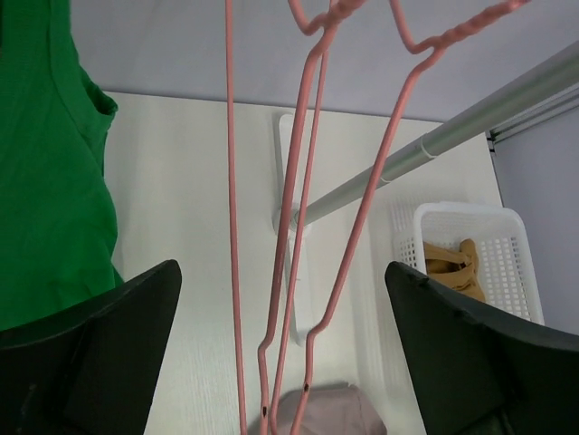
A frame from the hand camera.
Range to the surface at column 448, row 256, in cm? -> About 60 centimetres
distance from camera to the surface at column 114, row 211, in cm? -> About 38 centimetres
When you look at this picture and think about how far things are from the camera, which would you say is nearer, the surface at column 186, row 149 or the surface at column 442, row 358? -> The surface at column 442, row 358
